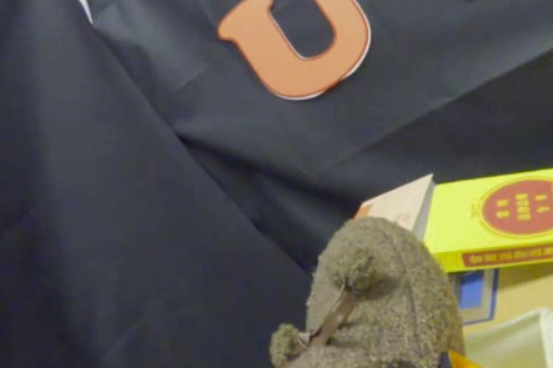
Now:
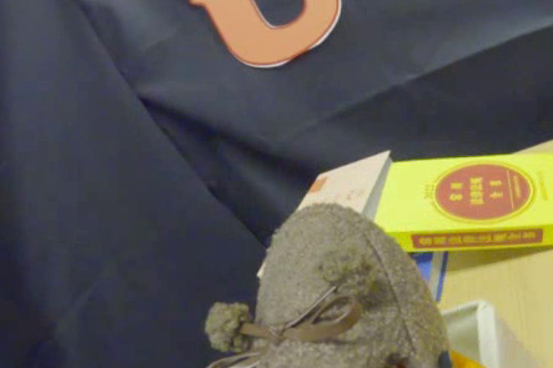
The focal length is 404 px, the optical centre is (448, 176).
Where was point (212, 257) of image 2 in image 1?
[258, 289]
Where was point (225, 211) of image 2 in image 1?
[269, 244]
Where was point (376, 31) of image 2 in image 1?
[408, 56]
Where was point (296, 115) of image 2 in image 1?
[336, 144]
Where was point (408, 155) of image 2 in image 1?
[452, 176]
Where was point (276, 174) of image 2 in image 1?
[319, 205]
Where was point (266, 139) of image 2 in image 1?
[308, 169]
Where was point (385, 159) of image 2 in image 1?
[428, 182]
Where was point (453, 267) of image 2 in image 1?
[506, 283]
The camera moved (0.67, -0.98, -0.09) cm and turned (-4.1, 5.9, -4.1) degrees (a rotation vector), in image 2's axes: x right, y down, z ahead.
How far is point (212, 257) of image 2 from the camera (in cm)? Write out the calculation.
Same point in image 1: (258, 289)
Lens distortion: too large to triangulate
Estimated depth ~ 84.7 cm
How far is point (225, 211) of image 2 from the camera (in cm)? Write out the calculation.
Same point in image 1: (269, 244)
Lens distortion: too large to triangulate
Estimated depth ~ 90.0 cm
